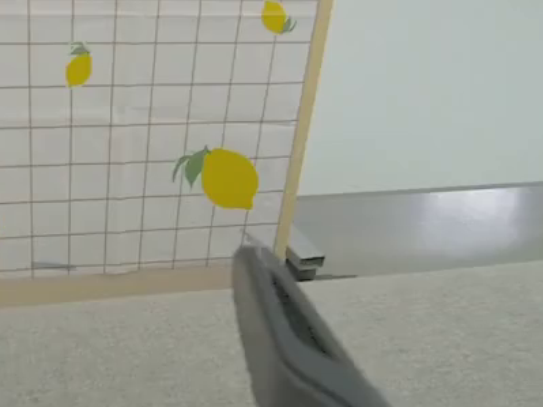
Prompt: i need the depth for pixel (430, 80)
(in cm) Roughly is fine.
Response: 121

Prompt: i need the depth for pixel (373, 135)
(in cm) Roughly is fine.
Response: 121

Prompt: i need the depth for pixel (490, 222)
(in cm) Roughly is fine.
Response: 137

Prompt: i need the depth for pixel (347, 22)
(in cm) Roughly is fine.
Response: 110

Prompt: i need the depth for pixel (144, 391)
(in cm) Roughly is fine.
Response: 29

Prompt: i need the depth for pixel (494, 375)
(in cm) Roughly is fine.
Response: 35

